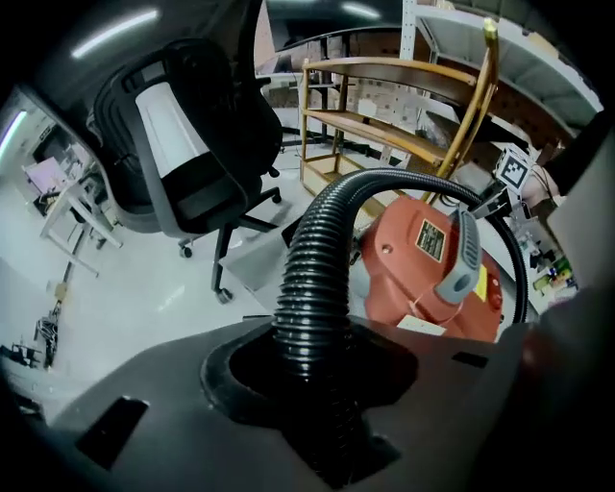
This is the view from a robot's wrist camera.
Query: At which pixel can you see a vacuum, and how far away, in inches? Format: JSON
Result: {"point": [413, 269], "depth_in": 5.5}
Query: How much distance separates the camera from the surface at 248,299 (inches)? Format: JSON
Result: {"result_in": 22.2}
